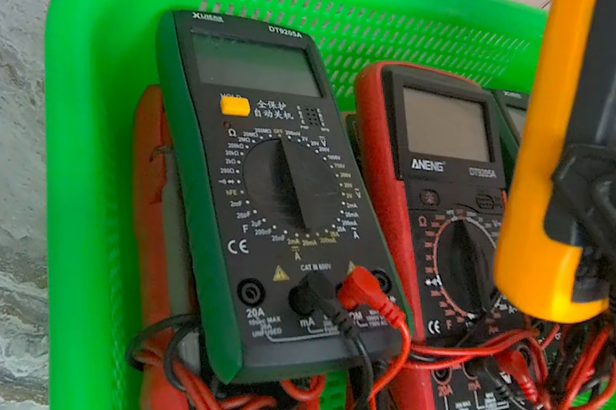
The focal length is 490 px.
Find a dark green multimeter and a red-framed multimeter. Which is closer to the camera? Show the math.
Dark green multimeter: at (278, 207), depth: about 19.5 cm
Red-framed multimeter: at (425, 119), depth: about 26.3 cm
Comparison: 19.5 < 26.3
Closer to the camera: dark green multimeter
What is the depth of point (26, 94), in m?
0.265
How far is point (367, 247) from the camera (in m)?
0.203
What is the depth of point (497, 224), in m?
0.261
